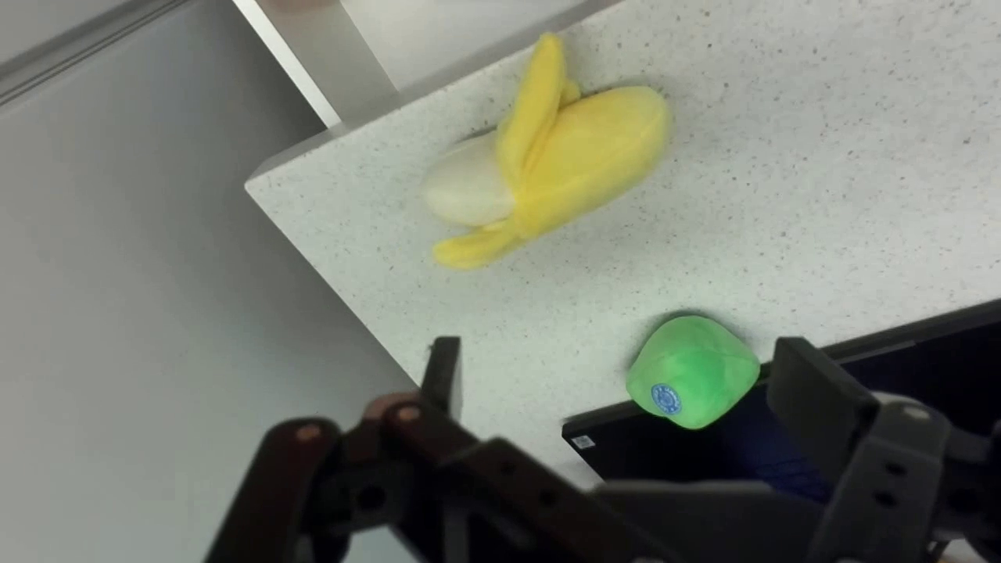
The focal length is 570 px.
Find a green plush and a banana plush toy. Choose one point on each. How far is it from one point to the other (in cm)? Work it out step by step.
Green plush: at (691, 371), depth ≈ 33.5 cm
Banana plush toy: at (594, 160), depth ≈ 25.4 cm
Offset in the image plane ≈ 12.7 cm
Depth offset = 33.5 − 25.4 = 8.1 cm
Distance = √(offset in the image plane² + depth offset²) = √(12.7² + 8.1²) = 15.1 cm
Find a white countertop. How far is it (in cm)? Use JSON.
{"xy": [820, 195], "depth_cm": 29.7}
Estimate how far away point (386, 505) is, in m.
0.116
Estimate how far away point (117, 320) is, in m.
0.343
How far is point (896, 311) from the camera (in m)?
0.338
